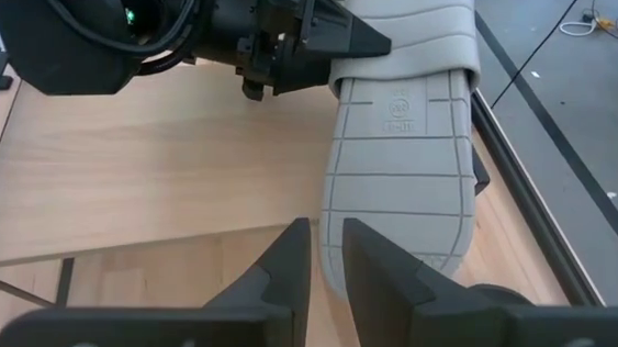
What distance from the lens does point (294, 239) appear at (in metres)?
0.09

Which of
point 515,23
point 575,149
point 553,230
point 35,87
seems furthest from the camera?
point 515,23

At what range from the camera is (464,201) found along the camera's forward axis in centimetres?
23.2

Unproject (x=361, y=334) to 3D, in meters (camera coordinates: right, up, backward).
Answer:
(0.013, -0.039, -0.087)

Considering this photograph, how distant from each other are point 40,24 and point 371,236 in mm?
177

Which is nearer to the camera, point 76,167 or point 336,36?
point 336,36

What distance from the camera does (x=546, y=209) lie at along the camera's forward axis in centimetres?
47.2

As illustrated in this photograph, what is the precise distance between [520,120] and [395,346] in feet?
6.62

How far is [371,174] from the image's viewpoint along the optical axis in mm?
246

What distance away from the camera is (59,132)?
32.4cm

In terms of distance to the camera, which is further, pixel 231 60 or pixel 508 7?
pixel 508 7

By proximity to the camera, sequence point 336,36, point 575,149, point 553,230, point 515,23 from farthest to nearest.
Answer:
point 515,23 → point 575,149 → point 553,230 → point 336,36

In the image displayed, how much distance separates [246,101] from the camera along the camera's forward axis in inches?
14.04

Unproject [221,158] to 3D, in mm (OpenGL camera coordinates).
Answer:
(-79, 13, -319)

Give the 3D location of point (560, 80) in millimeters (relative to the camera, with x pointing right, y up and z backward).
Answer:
(1361, 503, -1948)

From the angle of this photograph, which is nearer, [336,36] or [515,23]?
[336,36]

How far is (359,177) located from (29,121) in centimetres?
31.6

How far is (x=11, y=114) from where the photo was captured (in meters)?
0.33

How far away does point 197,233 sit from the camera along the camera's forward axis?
0.28 m

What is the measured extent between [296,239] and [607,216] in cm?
191.0

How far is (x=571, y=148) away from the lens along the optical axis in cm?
170.2

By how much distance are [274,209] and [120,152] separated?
0.15 meters

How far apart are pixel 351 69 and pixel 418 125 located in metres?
0.06
